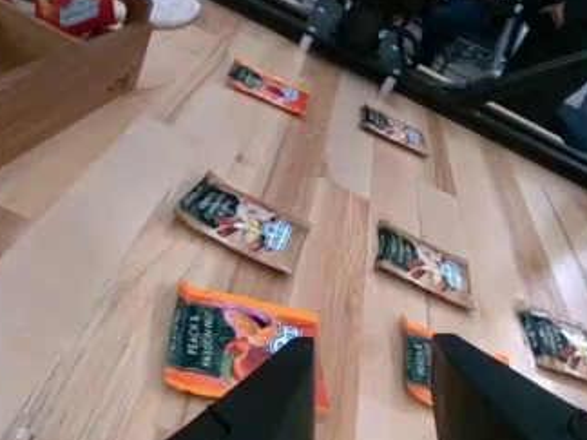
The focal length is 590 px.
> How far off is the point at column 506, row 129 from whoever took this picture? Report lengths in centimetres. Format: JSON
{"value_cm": 74.4}
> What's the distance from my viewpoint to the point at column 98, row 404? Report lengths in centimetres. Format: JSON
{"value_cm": 22.4}
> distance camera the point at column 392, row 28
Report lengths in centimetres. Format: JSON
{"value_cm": 69.0}
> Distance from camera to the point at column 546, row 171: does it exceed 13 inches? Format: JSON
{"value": true}
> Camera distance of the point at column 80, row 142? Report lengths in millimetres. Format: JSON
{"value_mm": 361}
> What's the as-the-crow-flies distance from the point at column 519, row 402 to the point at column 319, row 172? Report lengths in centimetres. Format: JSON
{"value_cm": 39.3}
